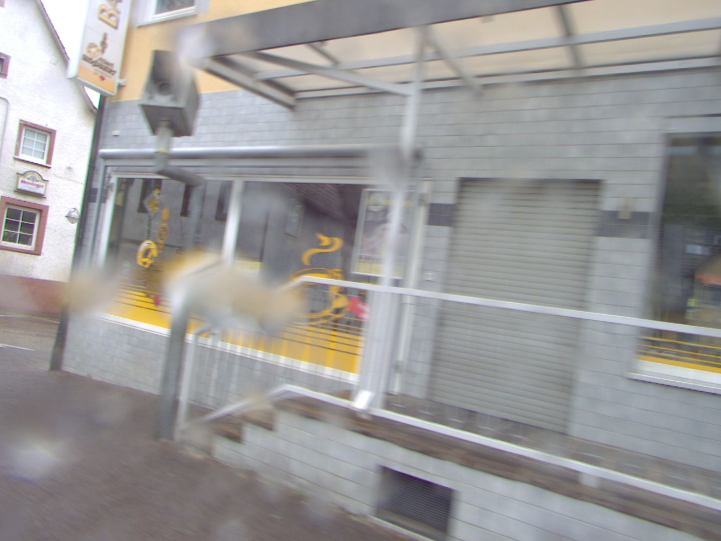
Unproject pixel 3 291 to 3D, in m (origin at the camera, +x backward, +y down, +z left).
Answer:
(-16.14, 0.65, 11.49)

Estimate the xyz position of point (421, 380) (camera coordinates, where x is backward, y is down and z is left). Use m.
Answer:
(-4.72, 0.99, -0.57)

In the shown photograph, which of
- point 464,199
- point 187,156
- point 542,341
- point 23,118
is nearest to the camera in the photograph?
point 542,341

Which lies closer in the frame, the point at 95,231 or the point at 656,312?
the point at 656,312

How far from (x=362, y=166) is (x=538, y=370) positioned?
251 centimetres

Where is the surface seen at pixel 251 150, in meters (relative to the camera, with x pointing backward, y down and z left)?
(-5.81, -1.30, 1.24)

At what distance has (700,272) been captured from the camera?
26.6ft

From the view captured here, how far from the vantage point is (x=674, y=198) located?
615cm

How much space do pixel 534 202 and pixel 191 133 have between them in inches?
120

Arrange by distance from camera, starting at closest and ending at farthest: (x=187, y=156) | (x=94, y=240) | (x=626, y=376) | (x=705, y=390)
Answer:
1. (x=705, y=390)
2. (x=626, y=376)
3. (x=187, y=156)
4. (x=94, y=240)

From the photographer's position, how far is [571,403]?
165 inches

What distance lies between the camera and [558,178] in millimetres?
4451

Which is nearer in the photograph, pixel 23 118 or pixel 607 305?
pixel 607 305

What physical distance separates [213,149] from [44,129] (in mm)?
13816

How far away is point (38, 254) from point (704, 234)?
18.2 metres

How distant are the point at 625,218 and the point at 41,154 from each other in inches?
726

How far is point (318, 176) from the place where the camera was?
220 inches

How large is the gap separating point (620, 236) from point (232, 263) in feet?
13.6

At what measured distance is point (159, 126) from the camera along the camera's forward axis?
14.1 ft

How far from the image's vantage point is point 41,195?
659 inches

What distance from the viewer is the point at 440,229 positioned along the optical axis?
192 inches

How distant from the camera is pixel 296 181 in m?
5.79

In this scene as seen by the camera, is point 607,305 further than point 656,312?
No
